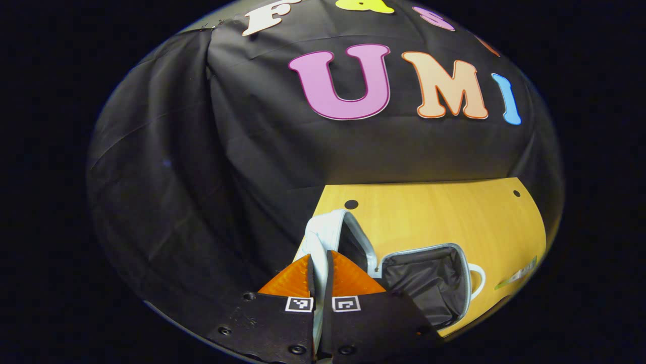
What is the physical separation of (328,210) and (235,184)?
1.428 ft

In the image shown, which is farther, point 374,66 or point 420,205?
point 420,205

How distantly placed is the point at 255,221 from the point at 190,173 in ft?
1.386

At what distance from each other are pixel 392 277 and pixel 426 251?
110 mm

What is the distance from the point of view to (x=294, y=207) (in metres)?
0.819

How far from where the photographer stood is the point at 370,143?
0.527 meters

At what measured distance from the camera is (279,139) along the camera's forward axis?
59.2 centimetres

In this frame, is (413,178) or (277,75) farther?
(413,178)

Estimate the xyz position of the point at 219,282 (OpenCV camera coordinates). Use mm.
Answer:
(-423, 454, 439)

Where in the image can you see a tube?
(517, 275)

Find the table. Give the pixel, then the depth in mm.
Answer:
(454, 212), 420 mm

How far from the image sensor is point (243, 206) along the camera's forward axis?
2.252 ft

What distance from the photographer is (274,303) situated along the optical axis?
0.192ft

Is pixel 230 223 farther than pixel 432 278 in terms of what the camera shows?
Yes

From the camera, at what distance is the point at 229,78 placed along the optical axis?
41.5 centimetres

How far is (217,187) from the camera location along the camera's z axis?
55.4 cm

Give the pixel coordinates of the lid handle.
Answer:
(317,242)

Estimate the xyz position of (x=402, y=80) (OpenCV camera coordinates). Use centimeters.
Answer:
(23.4, -34.7, 33.6)

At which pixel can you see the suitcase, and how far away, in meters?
(429, 283), 0.261 meters

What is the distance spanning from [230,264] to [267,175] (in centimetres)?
49.0

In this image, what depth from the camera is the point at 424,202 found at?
0.503 meters
